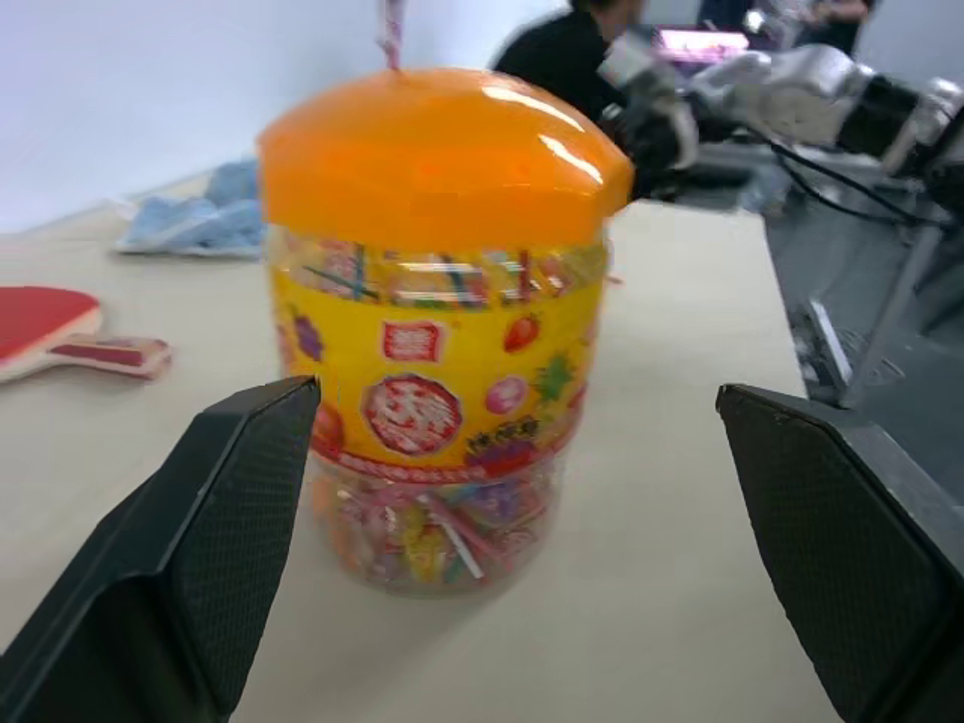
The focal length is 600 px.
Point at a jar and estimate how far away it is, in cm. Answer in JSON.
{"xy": [440, 202], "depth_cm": 16.8}
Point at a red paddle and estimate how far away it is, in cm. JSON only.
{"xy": [32, 345], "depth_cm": 37.3}
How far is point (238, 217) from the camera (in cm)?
55.2
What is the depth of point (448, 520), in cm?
23.1
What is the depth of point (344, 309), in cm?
18.6
